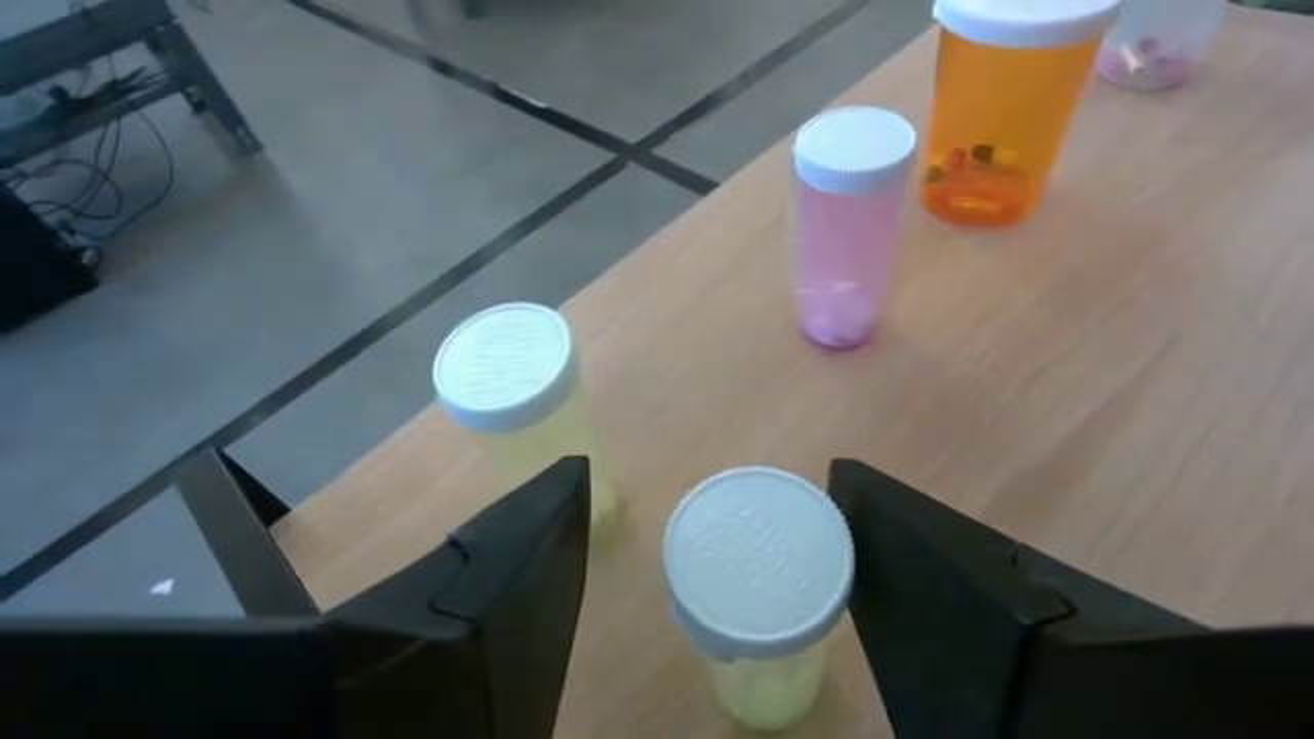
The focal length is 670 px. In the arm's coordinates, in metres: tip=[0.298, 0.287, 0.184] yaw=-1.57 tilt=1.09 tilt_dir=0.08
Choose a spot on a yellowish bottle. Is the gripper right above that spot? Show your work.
Yellowish bottle: at (758, 592)
Spot straight below the gripper: (742, 610)
Error right in the picture ≈ 0.004 m
Error up in the picture ≈ -0.025 m, ignoring height (the point only appears above the landing spot because of the viewpoint)
Picture right, in the arm's axes = (cos(yaw), sin(yaw)) = (cos(-1.57), sin(-1.57)) = (0.001, -1.000)
Picture up, in the arm's axes = (-sin(yaw), cos(yaw)) = (1.000, 0.001)
Move = error right × picture right + error up × picture up = 0.004 × (0.001, -1.000) + (-0.025) × (1.000, 0.001) = (-0.025, -0.004) m
New position = tip + move = (0.298, 0.287) + (-0.025, -0.004) = (0.273, 0.283) m
Length of the move = √((-0.025)² + (-0.004)²) = 0.025 m
Lined up (within 0.02 m)? 0.025 ≥ 0.02, so no
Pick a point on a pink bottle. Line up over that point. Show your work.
Pink bottle: at (848, 222)
Spot straight below the gripper: (742, 610)
Error right in the picture ≈ 0.034 m
Error up in the picture ≈ 0.072 m
Picture right, in the arm's axes = (cos(yaw), sin(yaw)) = (cos(-1.57), sin(-1.57)) = (0.001, -1.000)
Picture up, in the arm's axes = (-sin(yaw), cos(yaw)) = (1.000, 0.001)
Move = error right × picture right + error up × picture up = 0.034 × (0.001, -1.000) + 0.072 × (1.000, 0.001) = (0.072, -0.034) m
New position = tip + move = (0.298, 0.287) + (0.072, -0.034) = (0.370, 0.253) m
Length of the move = √(0.072² + (-0.034)²) = 0.080 m
Lined up before moving (within 0.02 m)? 0.080 ≥ 0.02, so no
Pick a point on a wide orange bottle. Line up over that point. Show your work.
Wide orange bottle: at (1009, 97)
Spot straight below the gripper: (742, 610)
Error right in the picture ≈ 0.086 m
Error up in the picture ≈ 0.120 m
Picture right, in the arm's axes = (cos(yaw), sin(yaw)) = (cos(-1.57), sin(-1.57)) = (0.001, -1.000)
Picture up, in the arm's axes = (-sin(yaw), cos(yaw)) = (1.000, 0.001)
Move = error right × picture right + error up × picture up = 0.086 × (0.001, -1.000) + 0.120 × (1.000, 0.001) = (0.120, -0.086) m
New position = tip + move = (0.298, 0.287) + (0.120, -0.086) = (0.418, 0.201) m
Length of the move = √(0.120² + (-0.086)²) = 0.148 m
Lined up before moving (within 0.02 m)? 0.148 ≥ 0.02, so no
